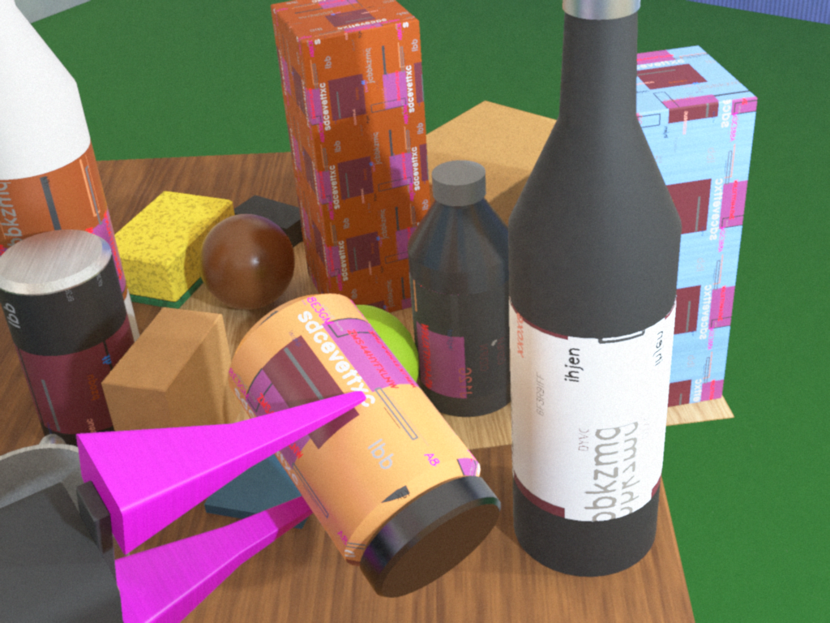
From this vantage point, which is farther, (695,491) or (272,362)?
(695,491)

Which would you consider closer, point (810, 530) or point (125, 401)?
point (125, 401)

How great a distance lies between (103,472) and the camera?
369mm

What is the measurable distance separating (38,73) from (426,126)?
2581 mm

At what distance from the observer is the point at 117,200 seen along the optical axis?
0.936m

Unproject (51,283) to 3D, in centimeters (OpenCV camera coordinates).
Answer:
(-19.7, -1.5, 59.9)

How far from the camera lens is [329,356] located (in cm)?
45.5

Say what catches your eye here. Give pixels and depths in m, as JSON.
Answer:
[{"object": "can", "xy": [66, 326], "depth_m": 0.612}]

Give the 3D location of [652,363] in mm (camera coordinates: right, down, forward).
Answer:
(107, 23, 497)

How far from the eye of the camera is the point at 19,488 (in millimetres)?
548

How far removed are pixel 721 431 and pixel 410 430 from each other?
1689 millimetres

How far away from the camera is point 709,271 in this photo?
24.26 inches

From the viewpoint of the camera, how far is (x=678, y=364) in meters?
0.650

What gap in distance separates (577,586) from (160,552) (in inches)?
8.52

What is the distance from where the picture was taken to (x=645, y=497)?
0.546 meters

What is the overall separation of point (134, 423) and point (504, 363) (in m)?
0.216

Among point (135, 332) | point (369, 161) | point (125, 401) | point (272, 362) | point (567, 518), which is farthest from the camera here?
point (135, 332)

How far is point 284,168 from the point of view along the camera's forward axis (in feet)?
3.170
